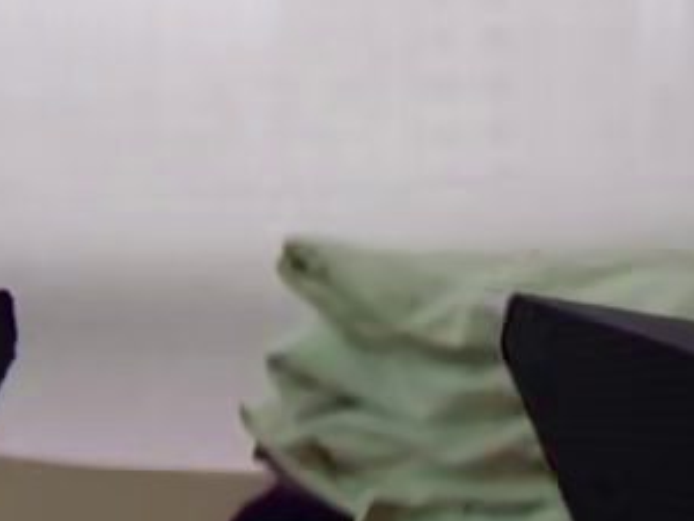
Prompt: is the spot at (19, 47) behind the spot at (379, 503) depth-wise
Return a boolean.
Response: true

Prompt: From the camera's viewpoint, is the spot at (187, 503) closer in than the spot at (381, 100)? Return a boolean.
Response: true

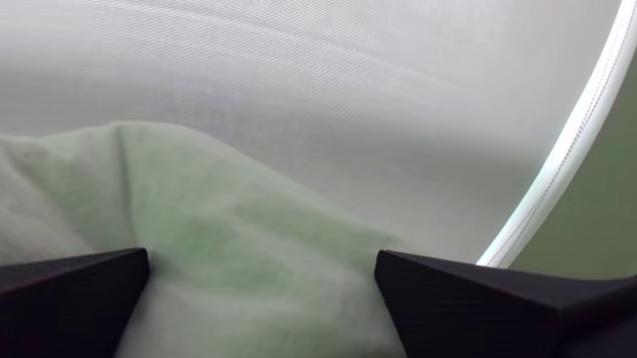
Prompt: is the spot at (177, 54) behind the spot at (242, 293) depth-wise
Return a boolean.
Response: true

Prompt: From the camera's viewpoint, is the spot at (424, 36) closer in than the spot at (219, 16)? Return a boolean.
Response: false

